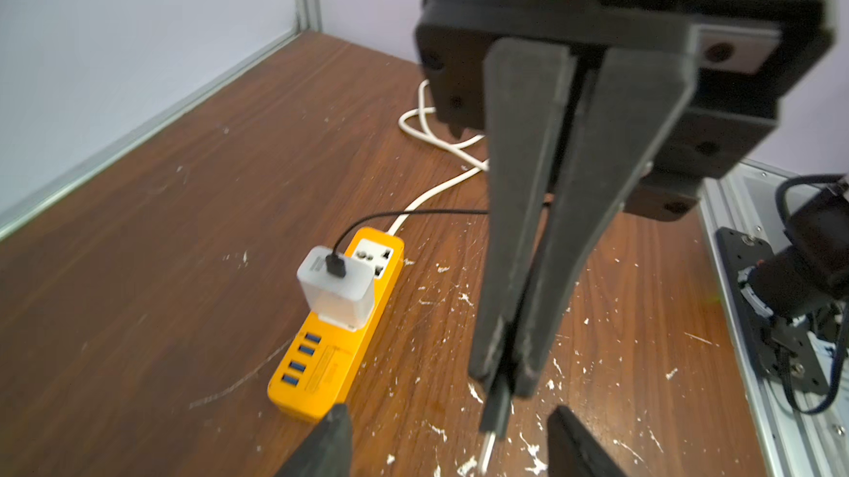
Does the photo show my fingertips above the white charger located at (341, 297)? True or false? false
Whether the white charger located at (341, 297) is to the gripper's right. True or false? false
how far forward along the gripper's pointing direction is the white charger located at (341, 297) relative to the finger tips 12.1cm
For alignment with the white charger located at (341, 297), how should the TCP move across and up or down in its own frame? 7.4cm left, 5.6cm down
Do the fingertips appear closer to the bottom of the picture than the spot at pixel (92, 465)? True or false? false
